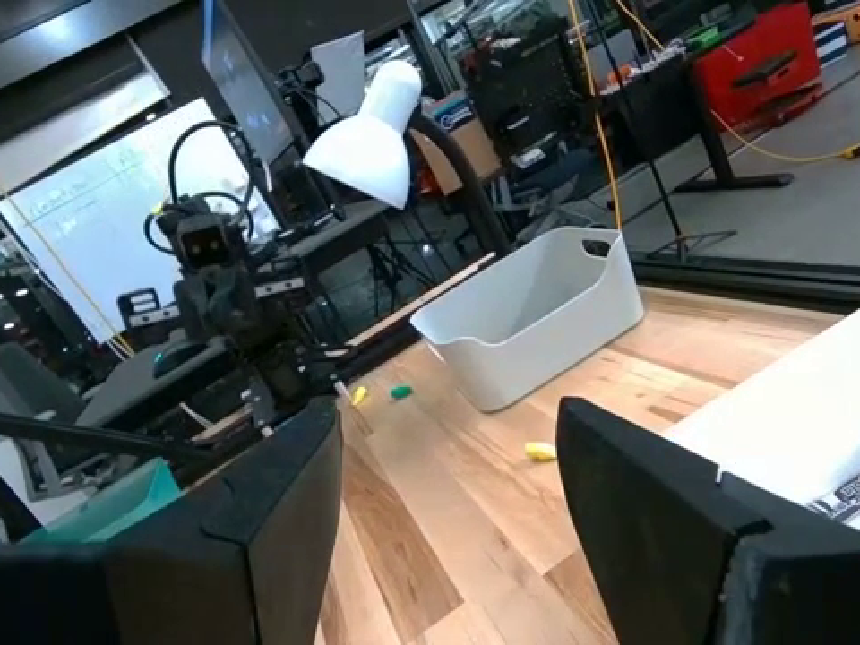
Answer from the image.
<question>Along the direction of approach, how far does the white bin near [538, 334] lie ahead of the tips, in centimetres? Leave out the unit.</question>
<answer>36.4</answer>
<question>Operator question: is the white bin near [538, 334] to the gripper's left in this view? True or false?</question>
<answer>False.</answer>
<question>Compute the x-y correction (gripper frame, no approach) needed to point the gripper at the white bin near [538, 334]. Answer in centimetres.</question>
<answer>10.3 to the right and 12.8 down</answer>
